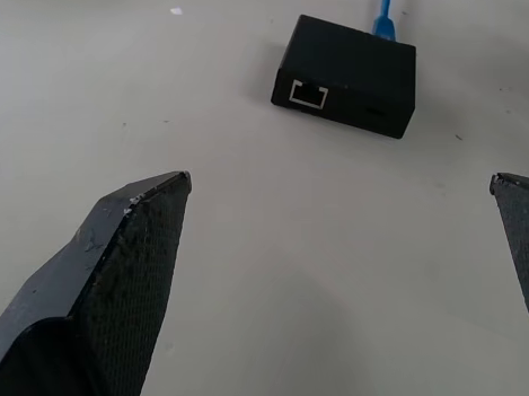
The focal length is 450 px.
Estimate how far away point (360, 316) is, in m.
0.122
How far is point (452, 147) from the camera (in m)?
0.185
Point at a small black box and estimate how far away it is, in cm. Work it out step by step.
Location: (344, 76)
Endpoints: (285, 58), (414, 94)
Span in pixels = sqrt((414 - 285)^2 + (94 - 58)^2) = 134 px
True span: about 5.3 cm
Distance = focal length * true span / span in pixels = 450 * 5.3 / 134 = 17.8 cm
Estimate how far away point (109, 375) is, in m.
0.063
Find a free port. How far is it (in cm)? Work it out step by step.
Location: (307, 94)
Endpoints: (291, 90), (325, 99)
Span in pixels = sqrt((325 - 291)^2 + (99 - 90)^2) = 35 px
True span: about 1.4 cm
Distance = focal length * true span / span in pixels = 450 * 1.4 / 35 = 18.0 cm
